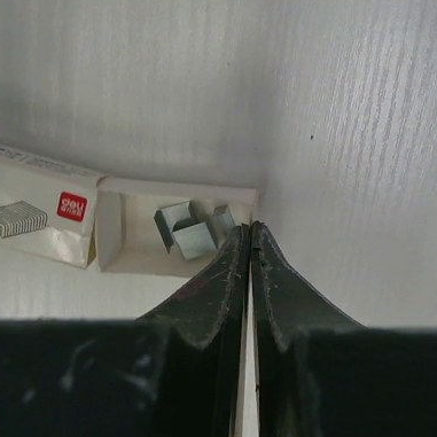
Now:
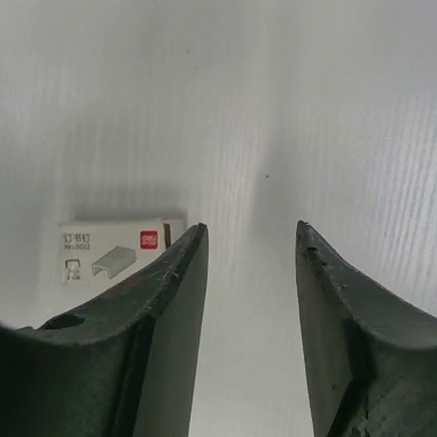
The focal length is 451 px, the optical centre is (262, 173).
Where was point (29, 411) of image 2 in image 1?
on the gripper
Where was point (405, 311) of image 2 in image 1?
on the gripper
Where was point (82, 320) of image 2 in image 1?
on the gripper
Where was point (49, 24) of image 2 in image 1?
out of view
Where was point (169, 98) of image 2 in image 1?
[161, 17]
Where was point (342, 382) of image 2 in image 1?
on the gripper
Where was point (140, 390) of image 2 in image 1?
on the gripper
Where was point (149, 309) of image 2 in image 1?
on the gripper
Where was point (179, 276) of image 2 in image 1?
on the gripper
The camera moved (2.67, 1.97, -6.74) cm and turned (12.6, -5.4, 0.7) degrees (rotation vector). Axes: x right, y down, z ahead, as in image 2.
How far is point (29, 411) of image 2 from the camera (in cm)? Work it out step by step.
Match in image 1: it moves with the camera, so can't triangulate
Depth ≈ 3.9 cm
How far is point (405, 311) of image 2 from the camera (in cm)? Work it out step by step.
Match in image 1: it moves with the camera, so can't triangulate
Depth ≈ 8.1 cm
